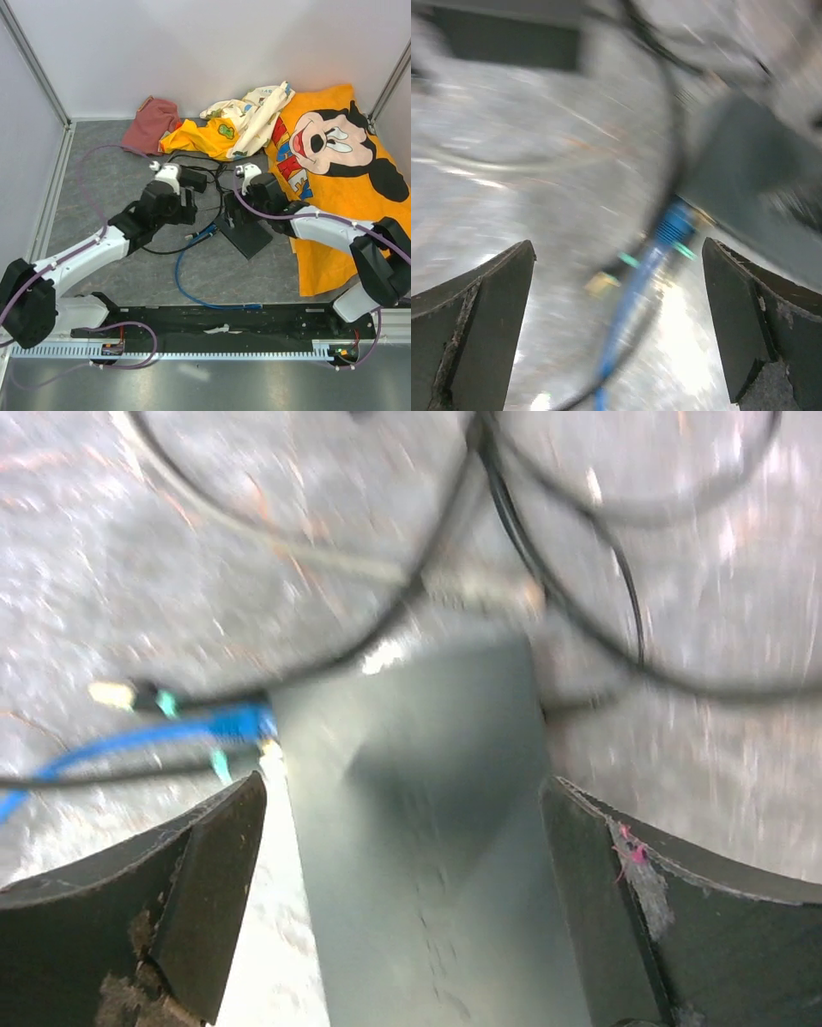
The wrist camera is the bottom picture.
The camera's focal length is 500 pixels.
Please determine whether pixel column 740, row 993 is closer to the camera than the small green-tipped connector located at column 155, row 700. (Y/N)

Y

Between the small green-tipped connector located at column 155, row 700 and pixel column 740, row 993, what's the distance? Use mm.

approximately 231 millimeters

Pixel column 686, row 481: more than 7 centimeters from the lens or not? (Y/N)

Y

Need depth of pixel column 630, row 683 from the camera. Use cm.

approximately 18.7 centimeters

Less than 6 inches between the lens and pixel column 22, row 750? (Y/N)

N

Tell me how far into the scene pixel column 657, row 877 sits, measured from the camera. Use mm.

approximately 81 millimeters

